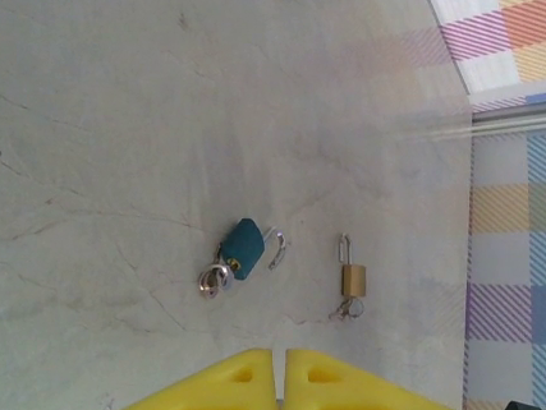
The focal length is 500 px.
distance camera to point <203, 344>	0.26 m
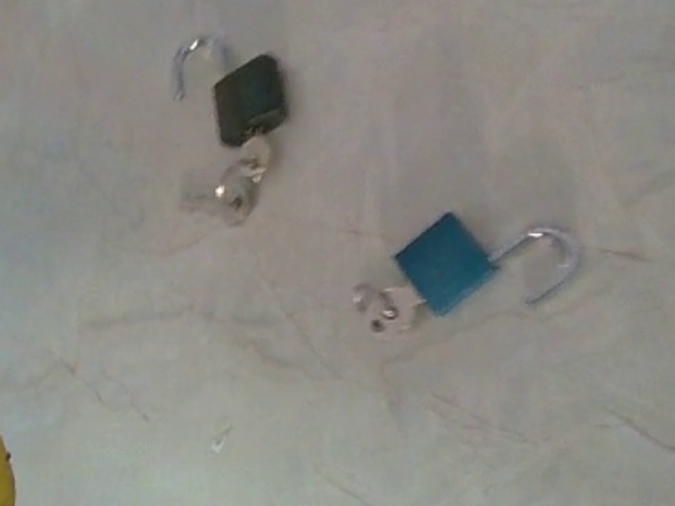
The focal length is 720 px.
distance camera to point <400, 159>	0.26 m
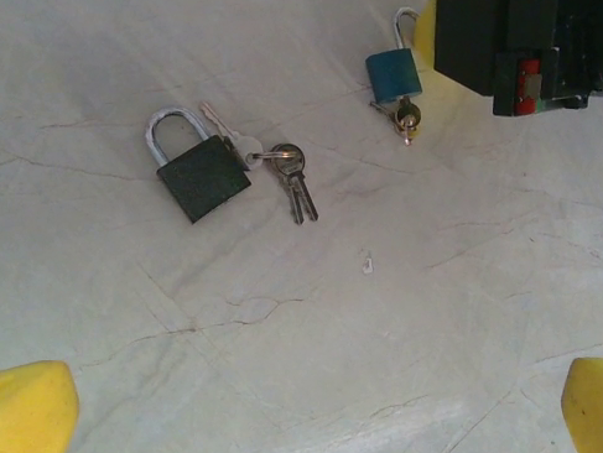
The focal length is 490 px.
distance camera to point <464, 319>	0.26 m
